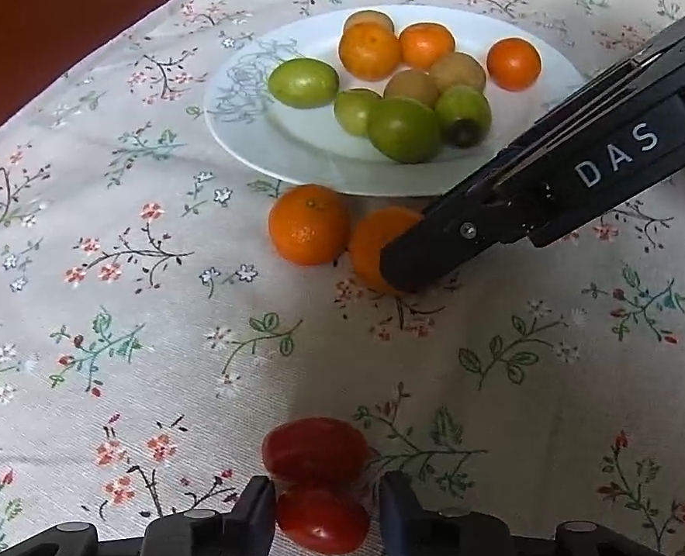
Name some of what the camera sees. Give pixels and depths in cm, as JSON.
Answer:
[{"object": "floral tablecloth", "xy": [563, 403], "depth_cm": 18.0}]

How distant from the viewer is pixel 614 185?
0.396ft

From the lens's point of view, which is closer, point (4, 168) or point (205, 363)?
point (205, 363)

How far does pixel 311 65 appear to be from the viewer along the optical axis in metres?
0.284

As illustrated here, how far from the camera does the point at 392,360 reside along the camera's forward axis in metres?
0.198

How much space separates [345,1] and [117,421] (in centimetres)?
34.2

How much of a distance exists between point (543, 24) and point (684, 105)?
0.304 metres

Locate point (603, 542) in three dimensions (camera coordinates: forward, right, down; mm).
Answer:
(83, 44, 43)

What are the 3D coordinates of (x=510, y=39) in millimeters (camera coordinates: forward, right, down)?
(288, 91, -132)

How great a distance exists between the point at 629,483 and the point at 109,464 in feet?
0.566

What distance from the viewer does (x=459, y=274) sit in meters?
0.221

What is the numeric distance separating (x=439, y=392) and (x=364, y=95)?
0.150 metres

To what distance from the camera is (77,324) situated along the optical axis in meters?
0.220

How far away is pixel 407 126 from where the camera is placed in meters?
0.243

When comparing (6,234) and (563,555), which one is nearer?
(563,555)

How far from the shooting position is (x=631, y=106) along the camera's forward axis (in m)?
0.108

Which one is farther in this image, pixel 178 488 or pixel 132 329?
pixel 132 329

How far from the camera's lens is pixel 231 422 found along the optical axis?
0.187m
